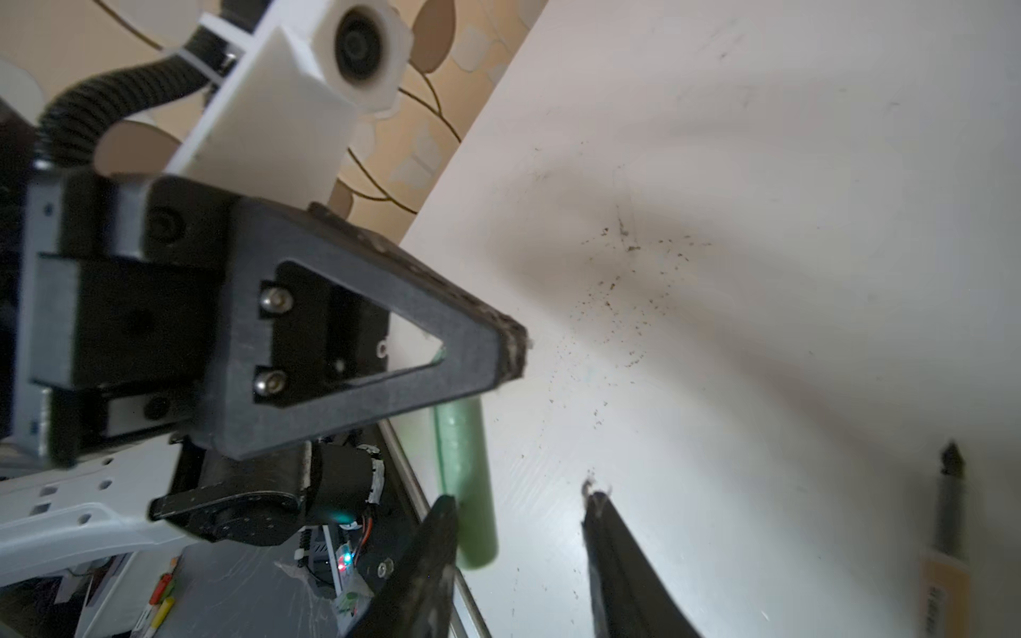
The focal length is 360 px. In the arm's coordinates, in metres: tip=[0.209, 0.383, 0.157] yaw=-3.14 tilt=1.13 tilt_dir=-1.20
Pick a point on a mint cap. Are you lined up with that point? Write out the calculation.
Mint cap: at (465, 474)
Spot straight below the gripper: (680, 523)
Gap right in the picture ≈ -0.012 m
Gap up in the picture ≈ 0.009 m
Picture right, in the arm's axes = (cos(yaw), sin(yaw)) = (cos(-3.14), sin(-3.14)) = (-1.000, -0.002)
Picture up, in the arm's axes = (-sin(yaw), cos(yaw)) = (0.002, -1.000)
Move = gap right × picture right + gap up × picture up = -0.012 × (-1.000, -0.002) + 0.009 × (0.002, -1.000) = (0.012, -0.009) m
Target = tip + move = (0.209, 0.383) + (0.012, -0.009) = (0.221, 0.374) m
Length of the move = √(0.012² + (-0.009)²) = 0.015 m
Lined up (within 0.02 m)? 0.015 < 0.02, so yes
